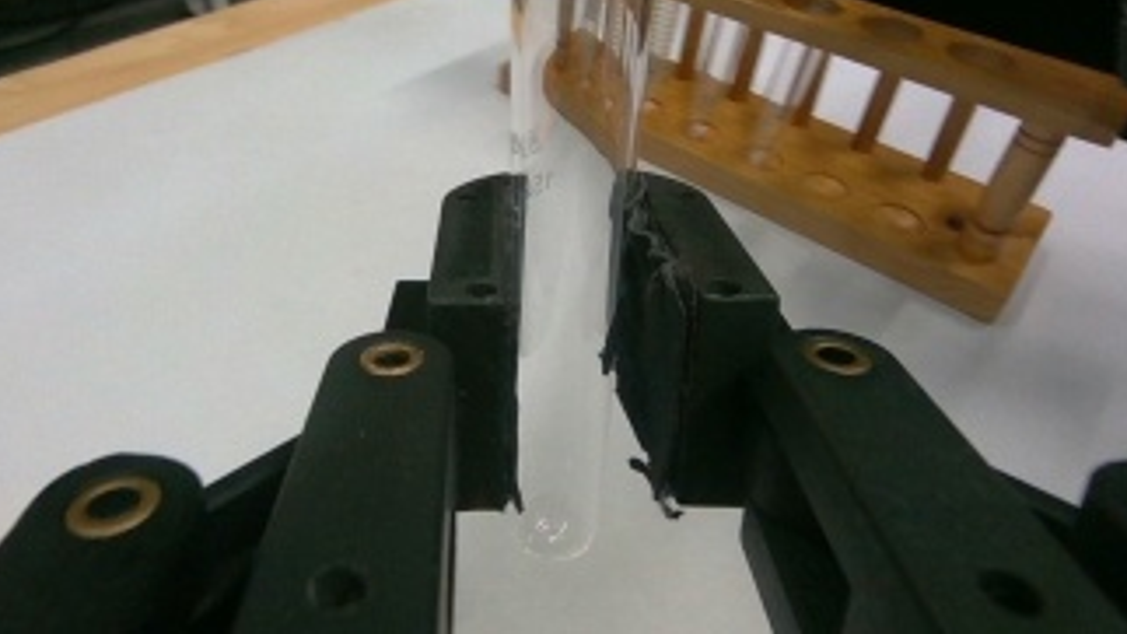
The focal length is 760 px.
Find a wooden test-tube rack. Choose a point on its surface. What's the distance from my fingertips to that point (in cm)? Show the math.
Where the fingertips would meet: at (562, 266), depth ≈ 11.4 cm
Wooden test-tube rack: at (943, 229), depth ≈ 29.4 cm
Forward = object depth - fingertip depth = 29.4 - 11.4 = 18.0 cm
Right of the fingertips ≈ 16.4 cm
Down from the fingertips ≈ -0.2 cm
Total distance = √(forward² + right² + down²) = √(18.0² + 16.4² + (-0.2)²) = 24.4 cm
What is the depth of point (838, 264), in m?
0.30
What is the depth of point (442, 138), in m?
0.36
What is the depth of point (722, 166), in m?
0.32
